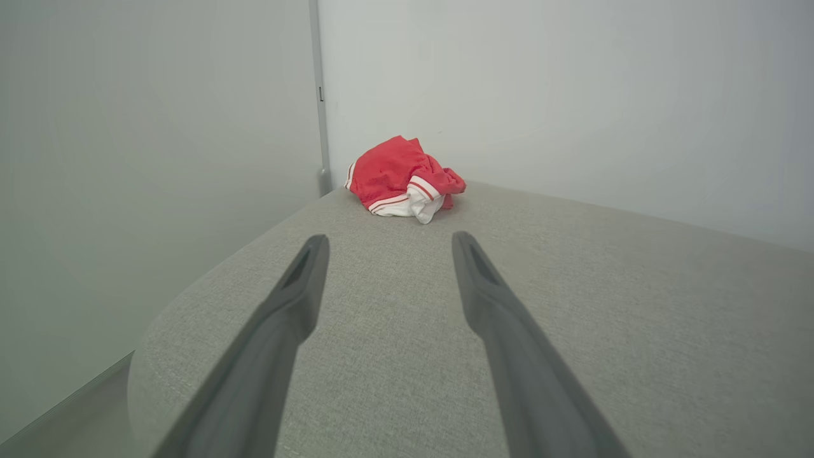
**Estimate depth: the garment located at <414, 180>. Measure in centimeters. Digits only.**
40.0

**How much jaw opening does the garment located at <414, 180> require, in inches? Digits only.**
4.5

